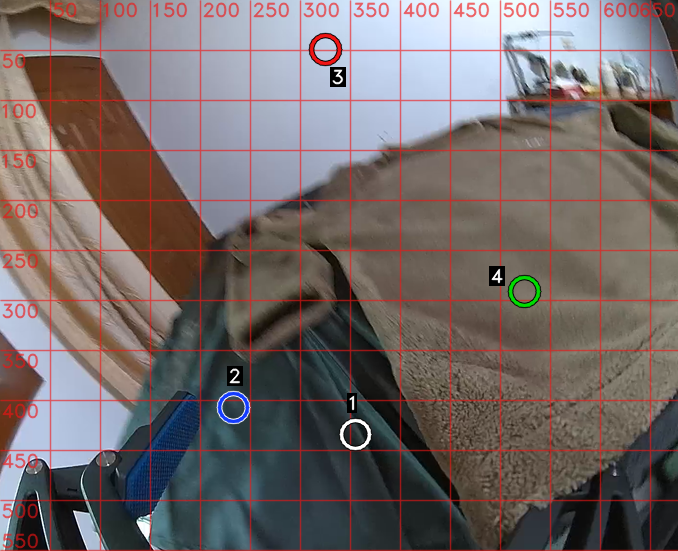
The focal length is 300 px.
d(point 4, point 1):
15 centimeters
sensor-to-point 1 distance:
16 centimeters
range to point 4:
18 centimeters
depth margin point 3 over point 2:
113 centimeters
